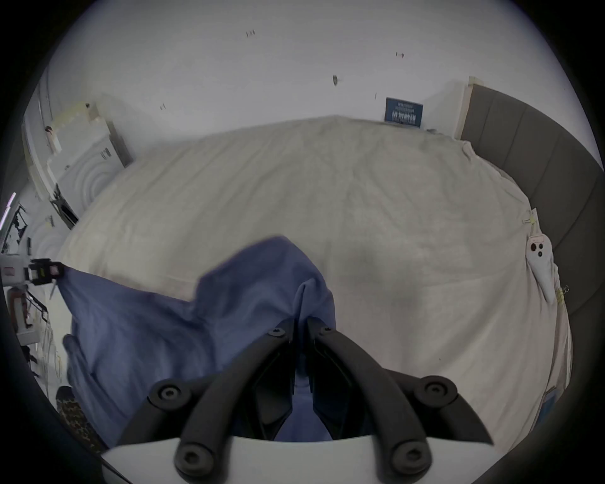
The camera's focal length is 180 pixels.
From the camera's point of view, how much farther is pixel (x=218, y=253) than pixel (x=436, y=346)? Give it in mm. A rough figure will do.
~103 millimeters
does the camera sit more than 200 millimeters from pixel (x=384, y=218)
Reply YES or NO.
YES
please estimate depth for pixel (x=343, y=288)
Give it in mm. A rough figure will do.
~189 millimeters
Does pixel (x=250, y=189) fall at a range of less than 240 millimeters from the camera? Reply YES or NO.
NO
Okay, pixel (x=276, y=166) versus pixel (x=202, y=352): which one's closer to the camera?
pixel (x=202, y=352)
